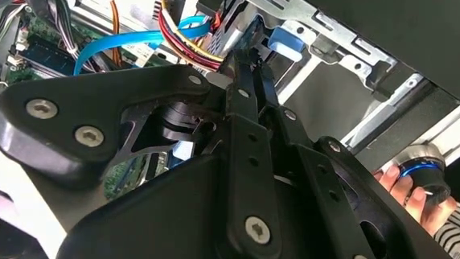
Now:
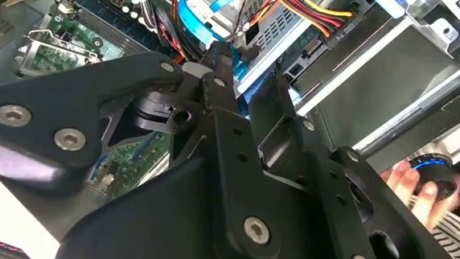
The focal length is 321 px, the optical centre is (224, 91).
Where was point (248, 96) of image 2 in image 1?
hidden
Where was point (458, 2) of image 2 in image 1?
[354, 42]
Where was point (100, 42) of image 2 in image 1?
hidden
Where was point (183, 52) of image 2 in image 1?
hidden
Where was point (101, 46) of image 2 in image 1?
hidden
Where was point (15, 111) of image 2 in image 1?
on the gripper
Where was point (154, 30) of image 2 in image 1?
hidden
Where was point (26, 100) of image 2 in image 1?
on the gripper
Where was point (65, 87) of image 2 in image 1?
on the gripper
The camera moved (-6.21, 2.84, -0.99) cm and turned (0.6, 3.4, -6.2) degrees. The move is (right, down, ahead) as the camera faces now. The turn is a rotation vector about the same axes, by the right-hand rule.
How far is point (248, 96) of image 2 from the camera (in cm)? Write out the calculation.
Match in image 1: hidden, so can't triangulate
Depth by eye ≈ 20.8 cm
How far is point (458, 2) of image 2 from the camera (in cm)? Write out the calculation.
Match in image 1: (354, 42)
Lens distortion: small
Corrected for the turn = (354, 42) rotated by (-0.6, -3.4, 6.2) degrees = (336, 59)
Disparity in x = 336 − 458 = -122 px
Pixels from centre = 336 − 224 = 112 px
Depth = (focal length × move right − pixels from centre × move ahead) / disparity = (321 × (-6.21) − 112 × (-0.99)) / (-122) = (-1993.41 − (-110.88)) / (-122) = -1882.53 / (-122) = 15.4 cm
